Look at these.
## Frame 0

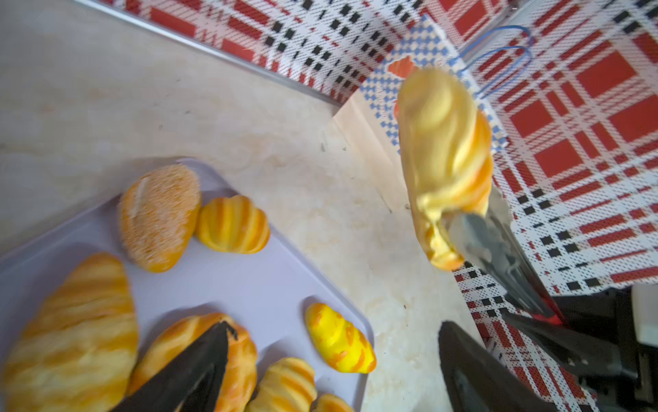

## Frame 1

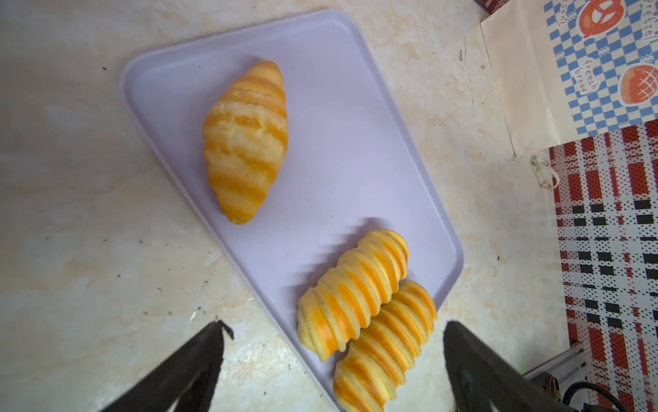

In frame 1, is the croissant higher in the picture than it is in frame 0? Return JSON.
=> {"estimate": "yes"}
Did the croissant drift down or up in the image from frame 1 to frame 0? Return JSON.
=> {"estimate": "down"}
